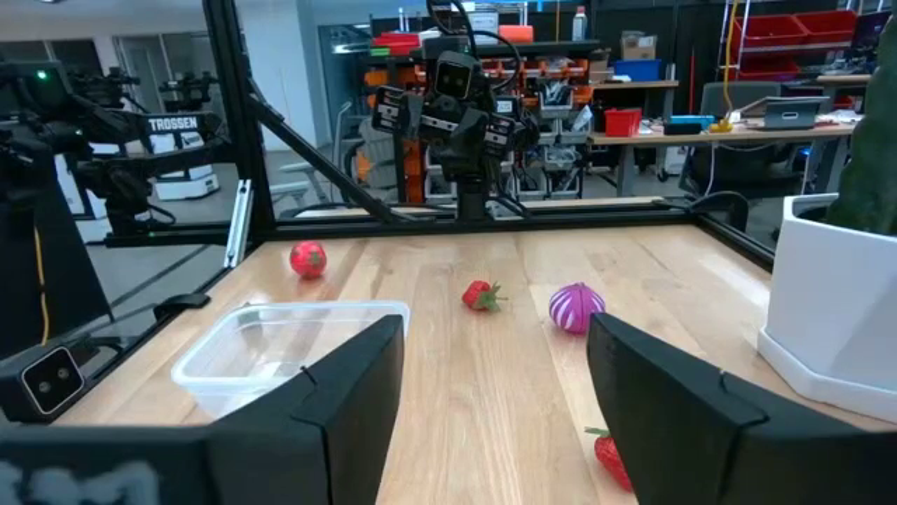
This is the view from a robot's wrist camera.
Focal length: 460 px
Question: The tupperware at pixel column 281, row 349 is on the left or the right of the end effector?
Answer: To reach the tupperware at pixel column 281, row 349, the hand has to go left.

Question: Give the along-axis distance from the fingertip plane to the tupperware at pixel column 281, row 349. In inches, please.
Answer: For the fingertips to be even with the tupperware at pixel column 281, row 349, the arm must advance 11.1in.

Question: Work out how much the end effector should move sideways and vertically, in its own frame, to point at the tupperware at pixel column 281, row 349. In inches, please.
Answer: The alignment correction needed for the tupperware at pixel column 281, row 349 in the end effector's frame is 6.9in left and 7.3in down.

